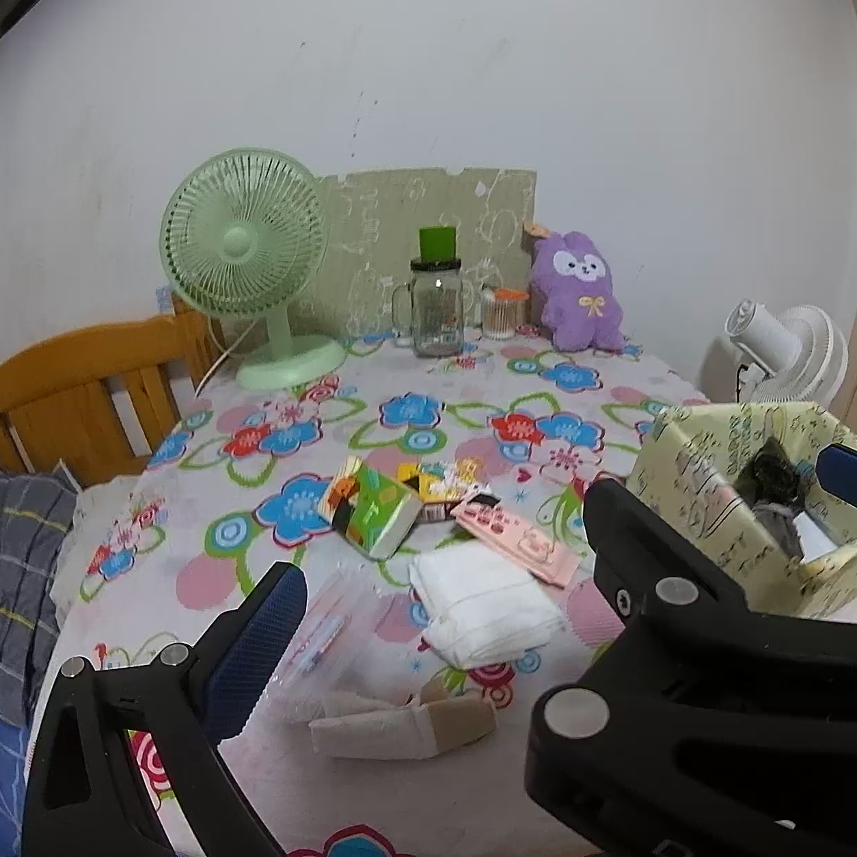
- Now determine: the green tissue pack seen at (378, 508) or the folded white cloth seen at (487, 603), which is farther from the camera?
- The green tissue pack.
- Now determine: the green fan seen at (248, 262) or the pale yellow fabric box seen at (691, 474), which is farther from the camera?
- The green fan.
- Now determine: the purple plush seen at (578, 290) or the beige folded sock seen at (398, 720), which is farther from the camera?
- The purple plush.
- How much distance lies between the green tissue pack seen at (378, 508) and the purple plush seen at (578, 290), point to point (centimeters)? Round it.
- 48 centimeters.
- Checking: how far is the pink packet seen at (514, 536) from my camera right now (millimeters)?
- 275 millimeters.
